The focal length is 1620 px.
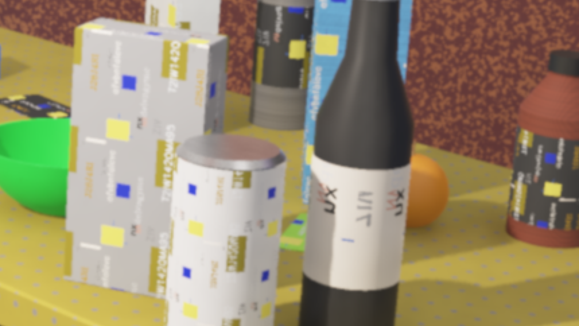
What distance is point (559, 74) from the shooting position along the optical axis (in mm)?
1201

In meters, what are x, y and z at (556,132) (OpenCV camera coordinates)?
(0.195, -0.022, 1.192)

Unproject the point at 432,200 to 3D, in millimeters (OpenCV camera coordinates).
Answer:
(106, 27, 1209)

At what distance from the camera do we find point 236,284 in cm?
94.8

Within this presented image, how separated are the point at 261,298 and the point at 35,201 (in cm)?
27.4

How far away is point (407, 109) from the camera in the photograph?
968 millimetres

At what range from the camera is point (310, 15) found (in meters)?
1.46

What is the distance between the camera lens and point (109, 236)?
1049mm

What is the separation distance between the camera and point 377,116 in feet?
3.13

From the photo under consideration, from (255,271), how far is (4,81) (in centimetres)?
69.5

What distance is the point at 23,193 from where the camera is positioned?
1167mm

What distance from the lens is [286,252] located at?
115.7 centimetres

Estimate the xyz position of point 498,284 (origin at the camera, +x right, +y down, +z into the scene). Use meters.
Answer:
(0.144, 0.084, 1.128)

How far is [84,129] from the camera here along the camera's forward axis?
103.6 centimetres
